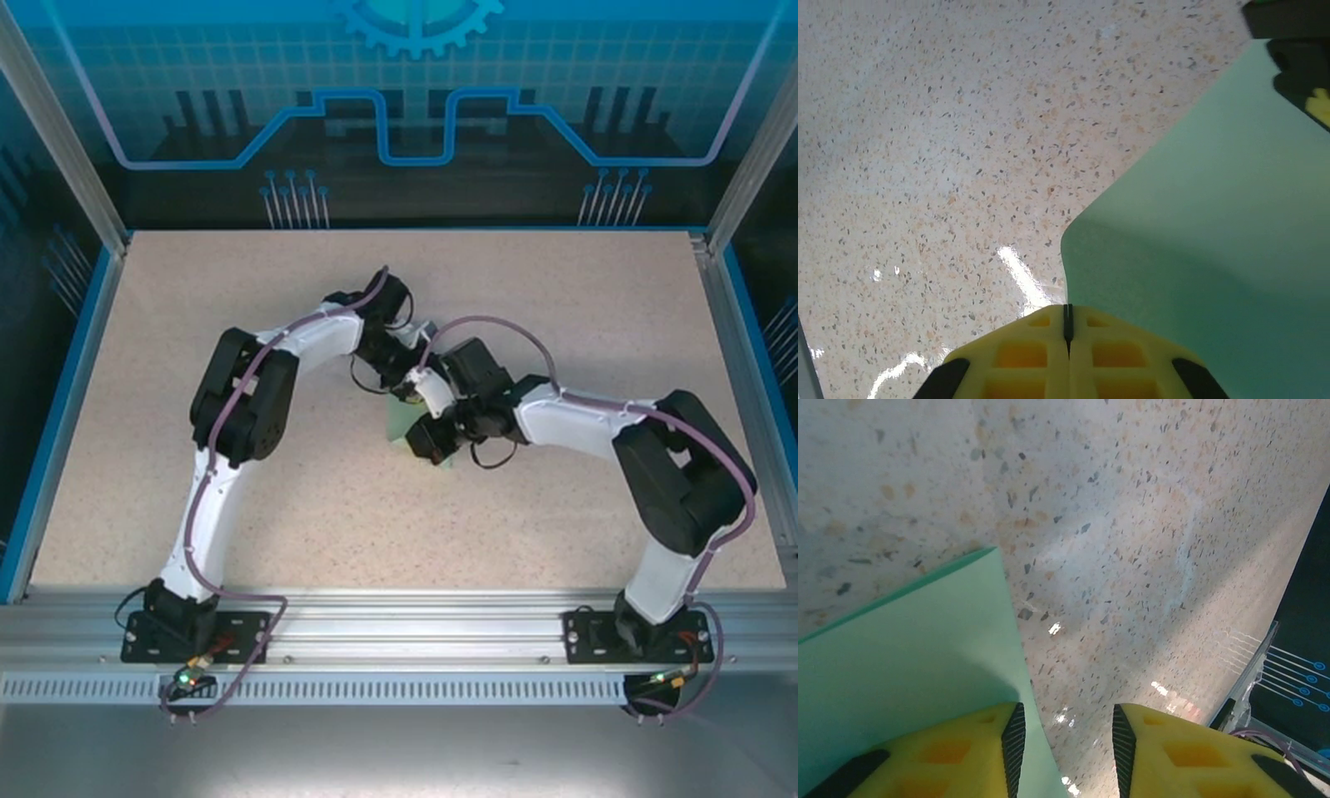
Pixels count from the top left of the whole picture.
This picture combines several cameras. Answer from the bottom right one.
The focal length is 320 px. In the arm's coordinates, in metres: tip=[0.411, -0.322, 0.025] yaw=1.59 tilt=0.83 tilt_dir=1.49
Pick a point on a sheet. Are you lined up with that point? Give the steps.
Sheet: at (906, 664)
Where the gripper would land if it went straight down: (1036, 692)
Gap right in the image ≈ -0.032 m
Gap up in the image ≈ 0.034 m
Image right, in the arm's axes = (cos(yaw), sin(yaw)) = (cos(1.59), sin(1.59)) = (-0.019, 1.000)
Image up, in the arm's axes = (-sin(yaw), cos(yaw)) = (-1.000, -0.019)
Move = gap right · image right + gap up · image up = -0.032 · (-0.019, 1.000) + 0.034 · (-1.000, -0.019) = (-0.033, -0.033) m
New position = tip + move = (0.411, -0.322) + (-0.033, -0.033) = (0.378, -0.355) m
Length of the move = √((-0.033)² + (-0.033)²) = 0.047 m
Lined up (within 0.02 m)? 0.047 ≥ 0.02, so no
